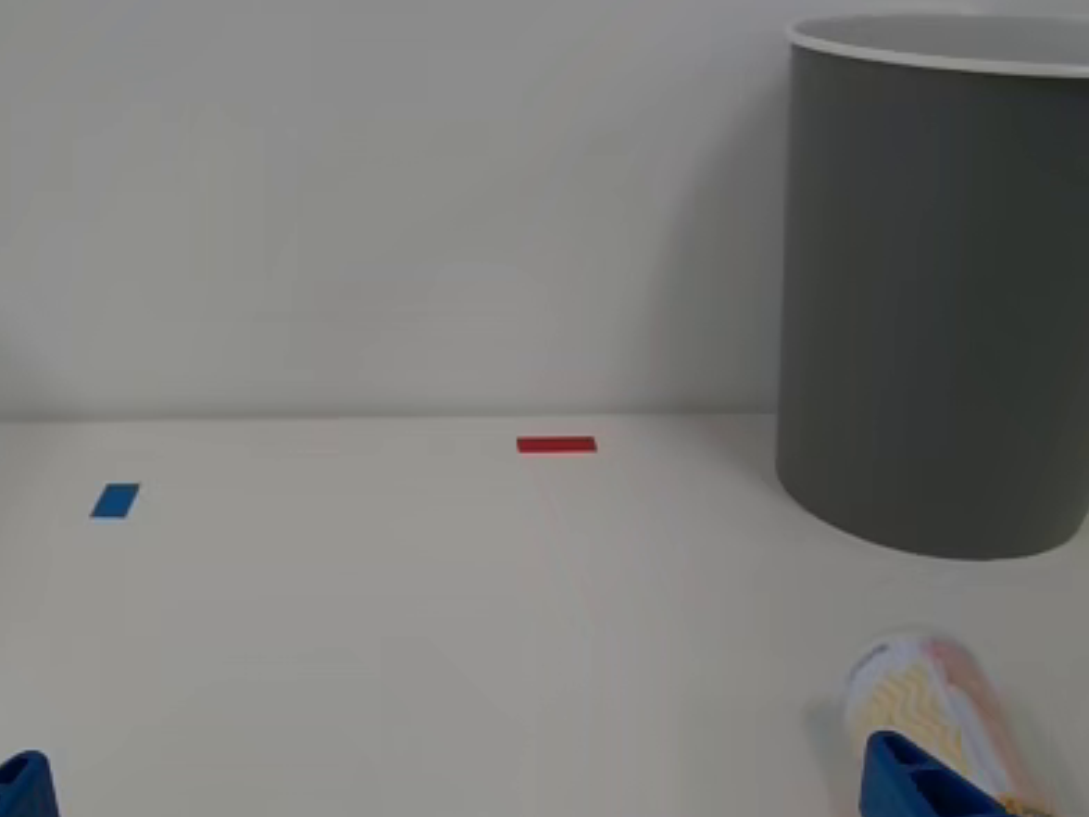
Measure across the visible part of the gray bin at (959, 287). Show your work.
Physical span ≈ 28.2 cm
Edges: (952, 554), (972, 18)
Span in the image = √((972 - 952)² + (554 - 18)²) = 536 px
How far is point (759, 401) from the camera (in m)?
0.68
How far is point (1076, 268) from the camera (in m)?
0.45
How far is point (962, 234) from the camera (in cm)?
45.0
